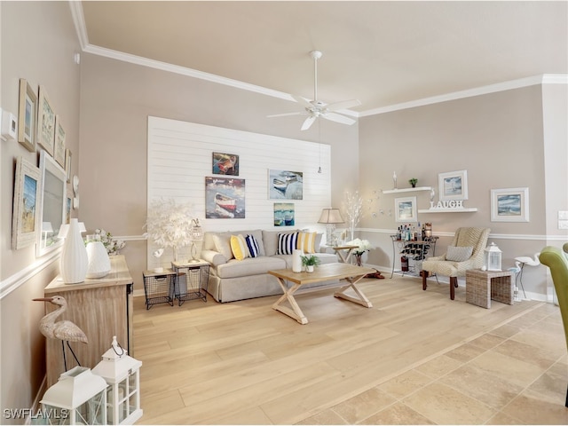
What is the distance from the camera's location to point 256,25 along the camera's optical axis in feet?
11.4

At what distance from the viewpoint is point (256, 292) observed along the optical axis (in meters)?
4.27

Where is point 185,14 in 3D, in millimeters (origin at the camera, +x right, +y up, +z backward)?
(-1092, 2208, -3277)

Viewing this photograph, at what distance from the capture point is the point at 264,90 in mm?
5395

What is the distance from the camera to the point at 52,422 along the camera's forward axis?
151cm

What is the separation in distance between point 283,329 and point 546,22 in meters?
4.51

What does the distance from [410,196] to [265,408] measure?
5037 millimetres

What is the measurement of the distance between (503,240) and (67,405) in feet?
18.5

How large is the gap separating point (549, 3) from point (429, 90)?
7.28 ft

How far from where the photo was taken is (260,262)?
434 centimetres

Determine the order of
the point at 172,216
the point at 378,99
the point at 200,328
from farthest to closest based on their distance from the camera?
the point at 378,99
the point at 172,216
the point at 200,328

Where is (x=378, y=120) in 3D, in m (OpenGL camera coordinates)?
(2.06, 2.02, -6.40)

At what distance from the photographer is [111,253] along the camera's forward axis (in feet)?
12.7

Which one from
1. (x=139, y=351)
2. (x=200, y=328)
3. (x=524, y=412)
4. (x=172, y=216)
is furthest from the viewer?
(x=172, y=216)

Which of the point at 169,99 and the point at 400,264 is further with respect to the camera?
the point at 400,264

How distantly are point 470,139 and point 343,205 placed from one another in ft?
8.63

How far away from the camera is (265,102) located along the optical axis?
18.0 feet

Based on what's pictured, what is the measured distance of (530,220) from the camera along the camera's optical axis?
175 inches

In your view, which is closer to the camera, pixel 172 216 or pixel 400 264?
pixel 172 216

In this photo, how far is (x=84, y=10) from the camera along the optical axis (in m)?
3.25

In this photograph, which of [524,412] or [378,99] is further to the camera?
[378,99]

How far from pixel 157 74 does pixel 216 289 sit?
11.0ft

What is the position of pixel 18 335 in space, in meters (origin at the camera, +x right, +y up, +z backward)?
(-1.42, -0.66, -1.57)
